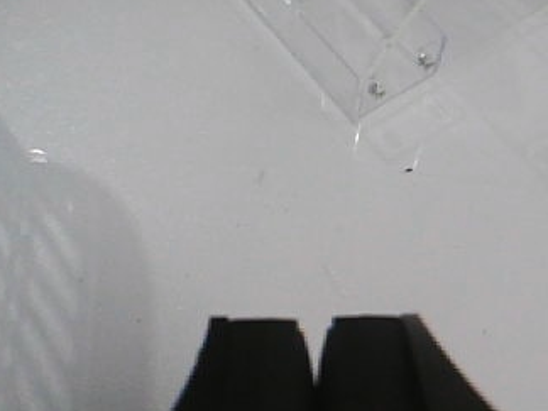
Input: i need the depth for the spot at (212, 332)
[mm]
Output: 113 mm.
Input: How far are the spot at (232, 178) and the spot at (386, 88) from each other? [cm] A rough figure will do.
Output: 9 cm.
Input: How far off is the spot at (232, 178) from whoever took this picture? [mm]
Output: 393 mm.
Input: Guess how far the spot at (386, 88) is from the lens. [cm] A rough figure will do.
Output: 41 cm.
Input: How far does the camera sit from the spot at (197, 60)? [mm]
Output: 425 mm.
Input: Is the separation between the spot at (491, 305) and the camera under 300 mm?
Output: No.
